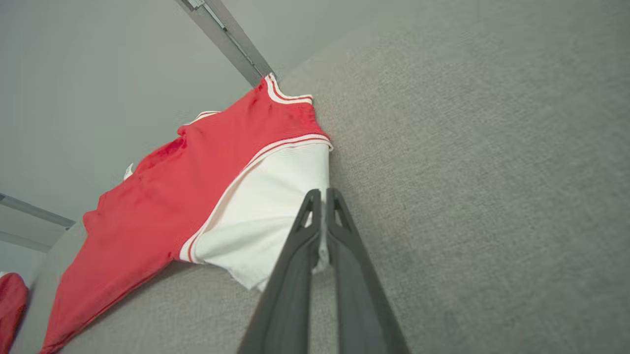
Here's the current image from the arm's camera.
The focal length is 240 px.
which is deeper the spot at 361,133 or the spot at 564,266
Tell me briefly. The spot at 361,133, by depth.
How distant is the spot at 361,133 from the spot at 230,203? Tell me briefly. Approximately 115 millimeters.
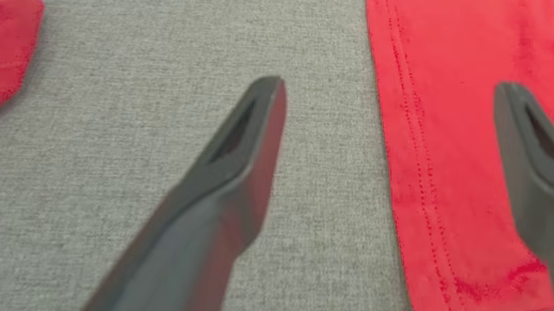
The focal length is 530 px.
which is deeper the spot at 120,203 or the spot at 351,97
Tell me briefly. The spot at 351,97, by depth.
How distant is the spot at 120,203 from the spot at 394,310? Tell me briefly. Approximately 101 millimeters.
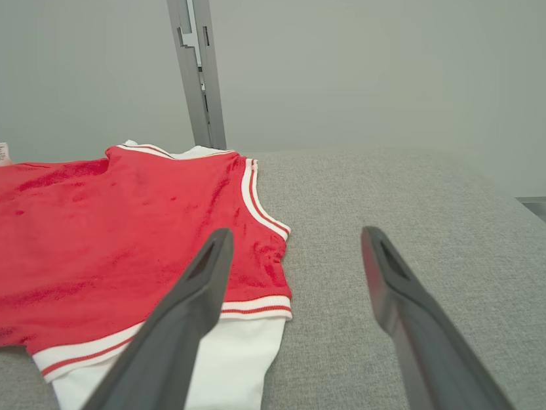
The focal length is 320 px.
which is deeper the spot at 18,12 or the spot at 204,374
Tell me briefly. The spot at 18,12, by depth.
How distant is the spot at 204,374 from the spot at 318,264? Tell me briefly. Approximately 116 millimeters.
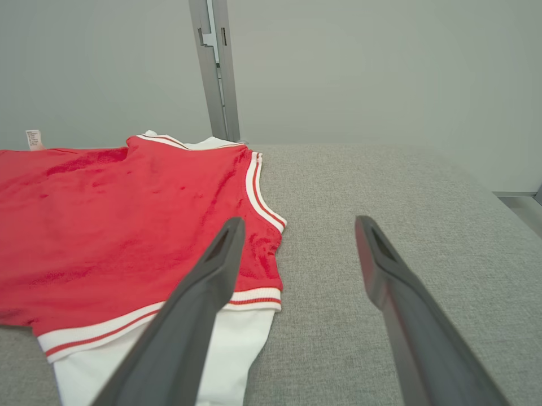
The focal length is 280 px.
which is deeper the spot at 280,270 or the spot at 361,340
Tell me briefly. The spot at 280,270, by depth.
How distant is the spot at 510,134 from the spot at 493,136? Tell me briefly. Approximately 47 millimeters.
